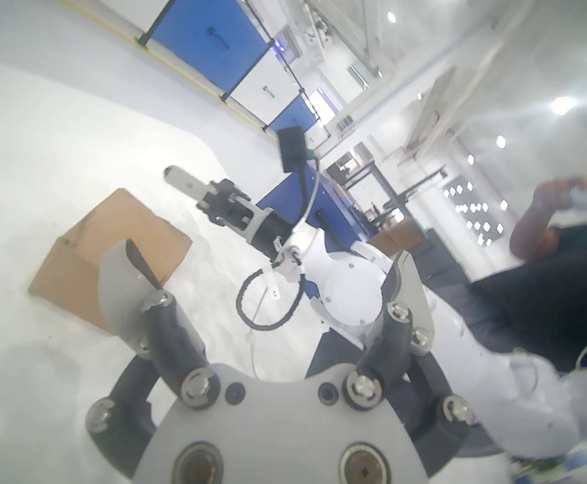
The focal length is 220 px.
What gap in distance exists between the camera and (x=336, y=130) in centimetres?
565.3

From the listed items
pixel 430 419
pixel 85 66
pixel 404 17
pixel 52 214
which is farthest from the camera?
pixel 404 17

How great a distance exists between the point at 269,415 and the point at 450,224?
21.368 feet

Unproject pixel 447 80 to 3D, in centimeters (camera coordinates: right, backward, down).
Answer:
(395.6, -502.2, -392.9)

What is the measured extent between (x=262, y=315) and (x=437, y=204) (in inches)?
247.97

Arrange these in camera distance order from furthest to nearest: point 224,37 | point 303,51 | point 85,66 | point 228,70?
point 303,51 → point 228,70 → point 224,37 → point 85,66

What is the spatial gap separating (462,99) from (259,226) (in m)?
7.298

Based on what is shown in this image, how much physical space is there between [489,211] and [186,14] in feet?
23.985

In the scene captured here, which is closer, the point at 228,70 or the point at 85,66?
the point at 85,66

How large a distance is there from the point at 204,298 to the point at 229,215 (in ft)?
0.433

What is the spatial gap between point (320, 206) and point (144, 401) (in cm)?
55.9

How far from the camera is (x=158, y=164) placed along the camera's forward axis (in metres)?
0.390

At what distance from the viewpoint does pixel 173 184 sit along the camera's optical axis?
22.7cm

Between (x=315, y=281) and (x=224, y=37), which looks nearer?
(x=315, y=281)

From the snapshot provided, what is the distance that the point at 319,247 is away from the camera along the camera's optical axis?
25.3cm

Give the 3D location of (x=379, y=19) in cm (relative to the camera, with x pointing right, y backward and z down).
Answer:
(199.7, -430.7, -471.8)

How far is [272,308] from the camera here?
0.415 metres

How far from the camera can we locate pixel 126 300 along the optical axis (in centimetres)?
8.1

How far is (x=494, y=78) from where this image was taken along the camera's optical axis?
437.7 cm

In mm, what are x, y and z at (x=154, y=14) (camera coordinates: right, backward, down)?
(-1347, -2047, -2333)

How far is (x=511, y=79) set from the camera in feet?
13.159

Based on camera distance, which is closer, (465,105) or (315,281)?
(315,281)

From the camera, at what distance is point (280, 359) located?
0.352m
